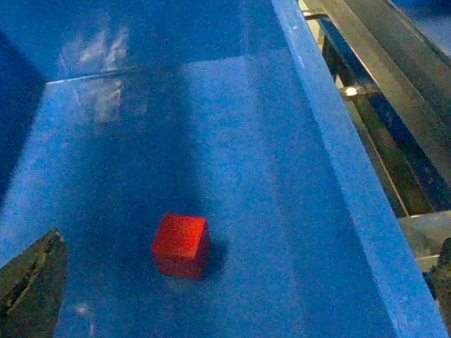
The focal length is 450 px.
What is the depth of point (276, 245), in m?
0.364
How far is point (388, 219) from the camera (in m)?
0.177
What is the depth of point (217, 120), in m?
0.492
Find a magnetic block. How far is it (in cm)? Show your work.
Pixel: (181, 245)
Edge pixels: (176, 276), (185, 215)
Size in pixels = √((185 - 176)² + (276 - 215)²) = 62 px
Physical size ≈ 4.9 cm
Distance = focal length × physical size / size in pixels = 450 × 4.9 / 62 = 35.6 cm
